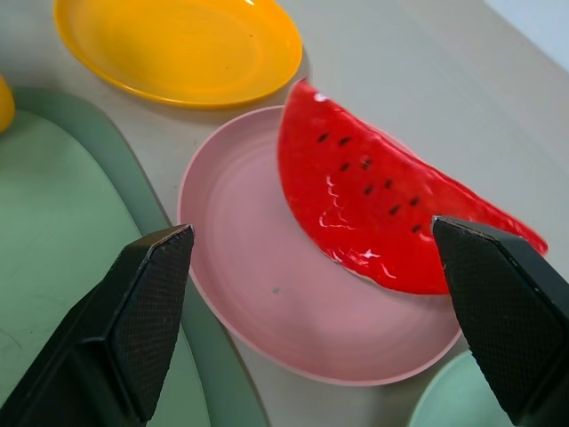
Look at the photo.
1. Of the two, the seeded watermelon wedge near 372,196 and point 226,379, which is closest to the camera?
I'd say point 226,379.
2. Of the two, point 240,382 and point 130,130, which is closest to the camera?
I'd say point 240,382.
3. Of the two, point 542,375 and point 136,223, which is closest to the camera?
I'd say point 542,375.
4. Of the two, point 106,71 and point 266,57, which is closest to the camera?
I'd say point 106,71.
